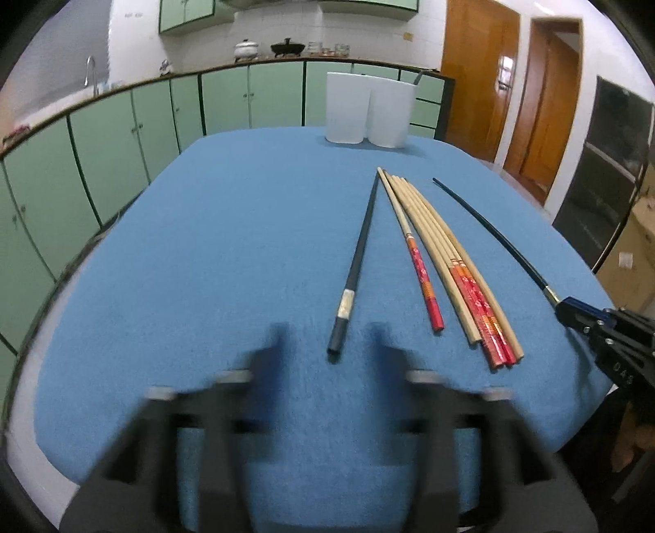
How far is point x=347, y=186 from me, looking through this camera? 0.263 m
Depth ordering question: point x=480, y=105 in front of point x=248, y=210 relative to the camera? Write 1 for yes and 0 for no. 0
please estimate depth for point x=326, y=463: 0.085 m
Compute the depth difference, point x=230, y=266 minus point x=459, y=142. -2.101 m
